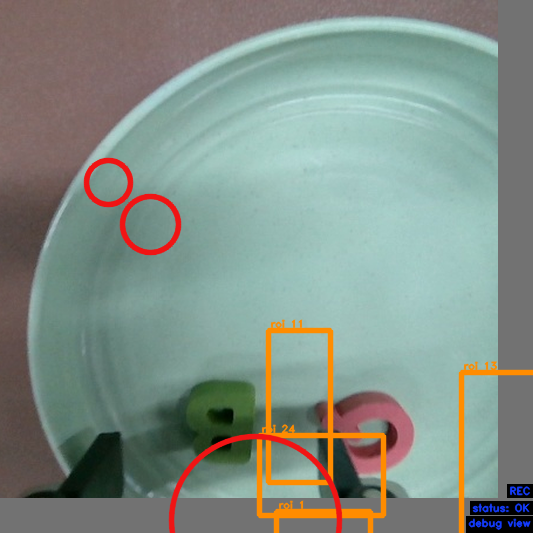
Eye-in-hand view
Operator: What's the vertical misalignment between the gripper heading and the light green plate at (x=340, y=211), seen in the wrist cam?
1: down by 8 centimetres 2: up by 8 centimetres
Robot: 2: up by 8 centimetres
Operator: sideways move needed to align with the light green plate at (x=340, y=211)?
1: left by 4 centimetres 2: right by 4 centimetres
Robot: 2: right by 4 centimetres
